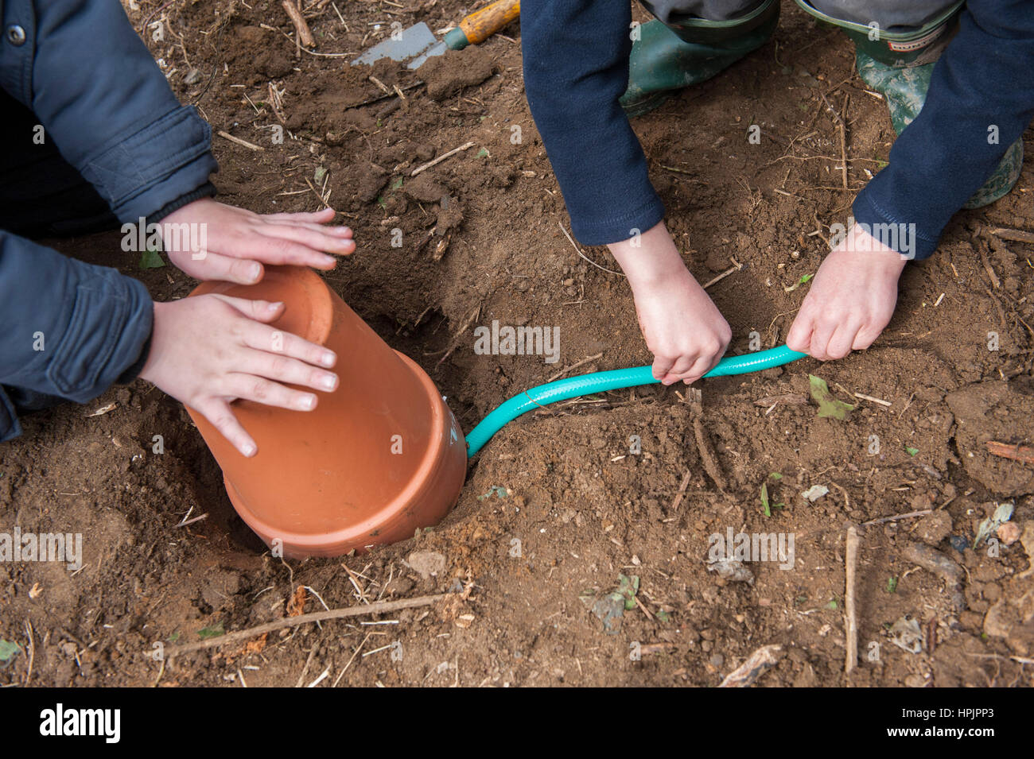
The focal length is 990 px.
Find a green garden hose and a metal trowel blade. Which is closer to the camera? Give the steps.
Green garden hose: pixel (609, 382), depth ~ 79.1 cm
Metal trowel blade: pixel (406, 48), depth ~ 98.6 cm
Compare the depths: 79.1 < 98.6
Closer to the camera: green garden hose
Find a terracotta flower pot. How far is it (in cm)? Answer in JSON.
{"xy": [344, 440], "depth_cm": 67.5}
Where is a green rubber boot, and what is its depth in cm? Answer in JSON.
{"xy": [911, 106], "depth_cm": 82.2}
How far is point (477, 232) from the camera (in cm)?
86.6
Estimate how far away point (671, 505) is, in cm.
70.0
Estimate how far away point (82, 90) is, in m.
0.691
